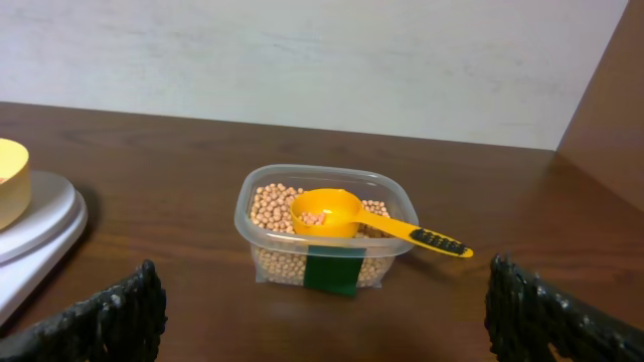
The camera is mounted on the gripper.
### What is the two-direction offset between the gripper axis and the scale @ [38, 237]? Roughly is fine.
Go 24 centimetres left and 9 centimetres down.

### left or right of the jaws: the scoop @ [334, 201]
Right.

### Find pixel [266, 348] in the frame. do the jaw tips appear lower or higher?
The jaw tips are higher in the frame.

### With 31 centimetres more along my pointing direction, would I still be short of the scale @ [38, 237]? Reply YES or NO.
NO.

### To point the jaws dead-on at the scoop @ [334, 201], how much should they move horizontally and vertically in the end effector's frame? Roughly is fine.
Right 1 centimetre and down 8 centimetres.

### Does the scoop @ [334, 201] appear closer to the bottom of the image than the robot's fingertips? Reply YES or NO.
NO.

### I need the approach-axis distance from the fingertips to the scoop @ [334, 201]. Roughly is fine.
About 22 centimetres.

